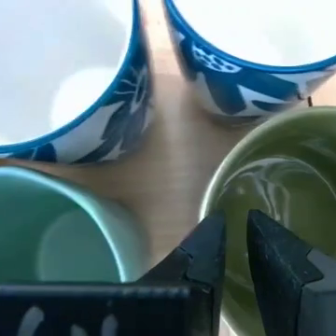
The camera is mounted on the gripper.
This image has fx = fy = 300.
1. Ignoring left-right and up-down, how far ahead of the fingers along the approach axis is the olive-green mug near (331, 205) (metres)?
0.072 m
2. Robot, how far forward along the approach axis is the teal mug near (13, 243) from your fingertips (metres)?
0.034 m
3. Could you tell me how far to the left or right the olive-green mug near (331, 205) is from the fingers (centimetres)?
right: 6.4 cm
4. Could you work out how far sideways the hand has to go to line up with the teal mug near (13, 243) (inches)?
left: 4.4 in
